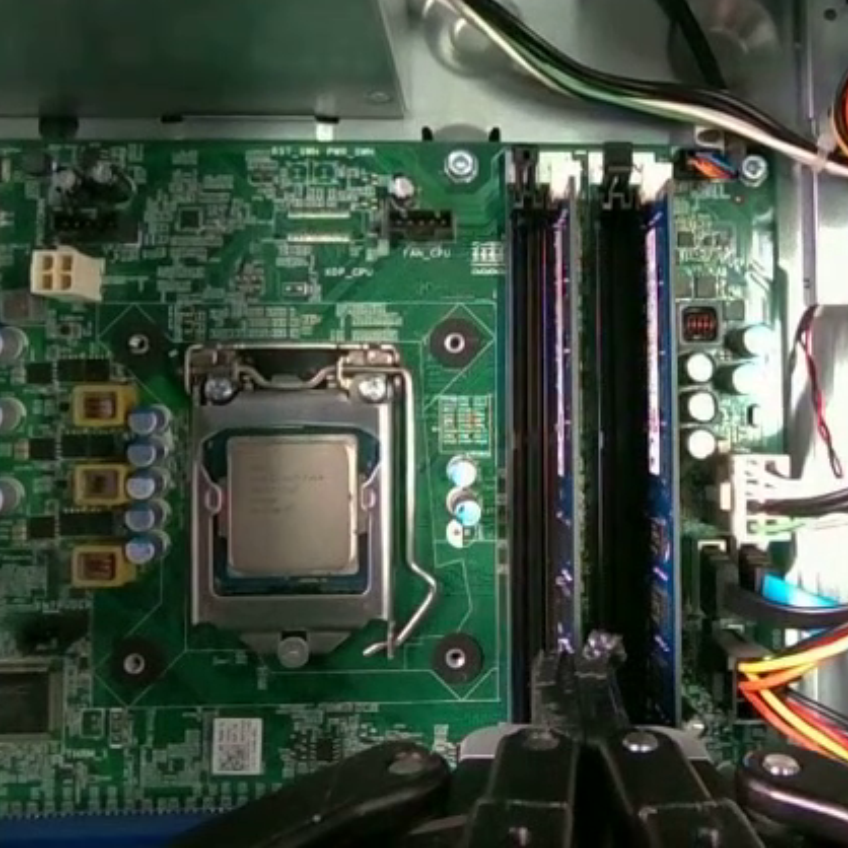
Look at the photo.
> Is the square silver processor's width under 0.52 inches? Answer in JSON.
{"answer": false}
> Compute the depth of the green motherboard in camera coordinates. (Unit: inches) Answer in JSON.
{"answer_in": 7.7}
